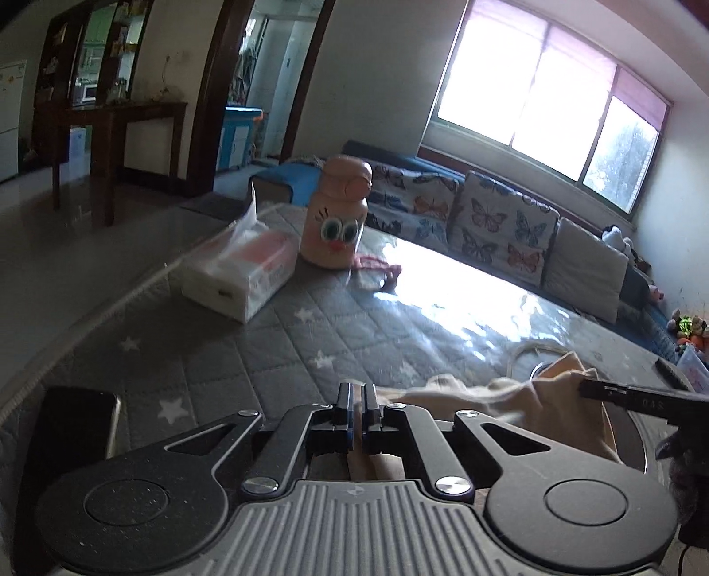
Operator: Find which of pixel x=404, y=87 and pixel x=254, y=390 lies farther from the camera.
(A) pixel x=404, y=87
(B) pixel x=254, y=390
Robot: (A) pixel x=404, y=87
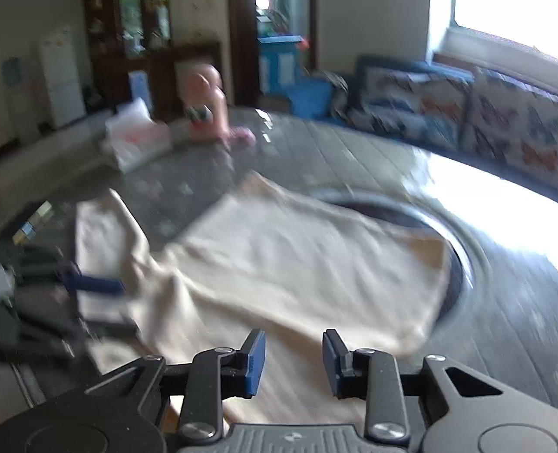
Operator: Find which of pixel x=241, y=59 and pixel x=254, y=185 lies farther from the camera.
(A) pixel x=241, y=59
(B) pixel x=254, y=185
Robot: (A) pixel x=241, y=59
